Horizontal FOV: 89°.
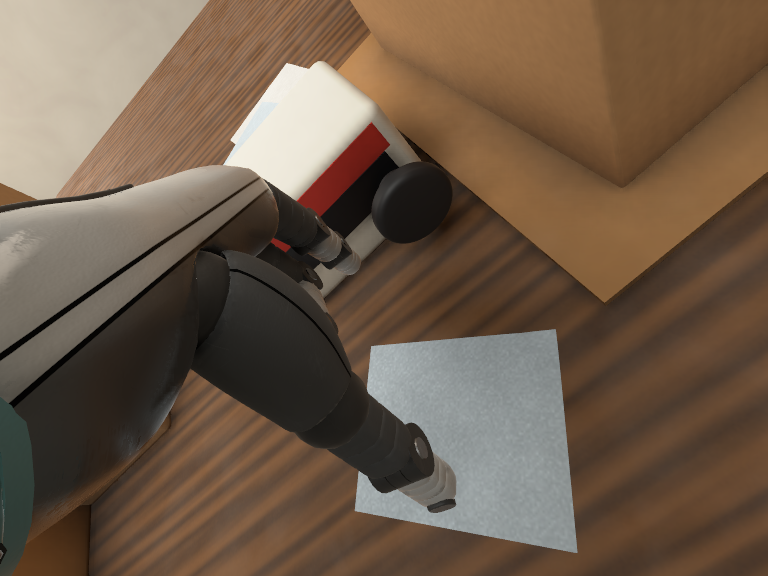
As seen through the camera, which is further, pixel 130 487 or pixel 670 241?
pixel 130 487

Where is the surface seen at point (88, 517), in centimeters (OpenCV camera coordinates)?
(-28.5, 22.1, 37.6)

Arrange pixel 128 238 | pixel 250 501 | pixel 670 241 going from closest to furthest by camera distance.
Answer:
pixel 128 238 < pixel 670 241 < pixel 250 501

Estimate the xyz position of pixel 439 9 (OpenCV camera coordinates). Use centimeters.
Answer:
(3.1, -15.8, 22.2)

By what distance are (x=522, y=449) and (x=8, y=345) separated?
20.0 centimetres

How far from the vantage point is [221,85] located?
0.65m

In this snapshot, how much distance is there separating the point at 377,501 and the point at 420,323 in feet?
0.35

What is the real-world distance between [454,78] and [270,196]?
22.6cm

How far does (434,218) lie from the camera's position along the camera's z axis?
24.3 cm

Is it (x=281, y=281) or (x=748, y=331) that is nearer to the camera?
(x=281, y=281)

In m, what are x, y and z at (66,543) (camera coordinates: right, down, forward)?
(-0.284, 0.229, 0.350)

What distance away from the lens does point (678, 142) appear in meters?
0.20

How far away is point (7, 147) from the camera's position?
1686 millimetres

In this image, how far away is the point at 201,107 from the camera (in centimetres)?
66.1

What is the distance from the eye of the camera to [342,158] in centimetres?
23.5

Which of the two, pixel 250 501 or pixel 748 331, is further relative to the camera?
pixel 250 501

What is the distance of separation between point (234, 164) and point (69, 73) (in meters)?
1.96

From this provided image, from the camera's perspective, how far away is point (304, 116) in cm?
25.9

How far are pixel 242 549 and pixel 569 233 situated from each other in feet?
0.96

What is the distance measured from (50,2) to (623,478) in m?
2.21

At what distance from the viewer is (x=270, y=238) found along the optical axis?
0.383 feet

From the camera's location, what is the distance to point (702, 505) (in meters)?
0.15

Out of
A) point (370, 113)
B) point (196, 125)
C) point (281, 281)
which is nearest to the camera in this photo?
point (281, 281)
